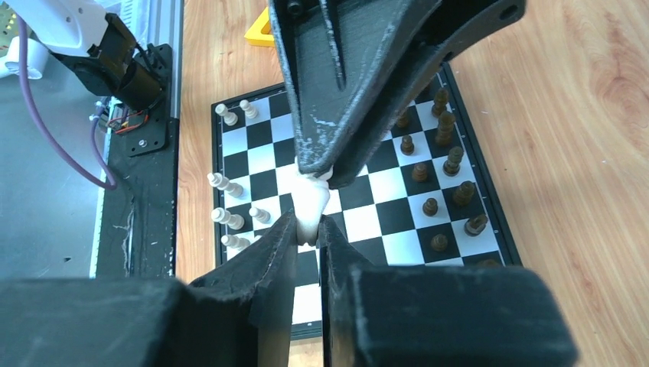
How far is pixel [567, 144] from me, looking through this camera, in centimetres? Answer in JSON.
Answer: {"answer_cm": 35}
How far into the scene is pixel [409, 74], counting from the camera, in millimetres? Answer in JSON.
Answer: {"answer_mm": 145}
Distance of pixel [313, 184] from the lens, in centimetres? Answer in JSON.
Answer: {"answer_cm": 13}
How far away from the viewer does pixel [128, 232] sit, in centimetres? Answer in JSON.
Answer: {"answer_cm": 45}
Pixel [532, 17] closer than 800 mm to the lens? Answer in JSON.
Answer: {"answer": true}
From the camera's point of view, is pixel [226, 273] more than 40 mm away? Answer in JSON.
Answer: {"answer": true}
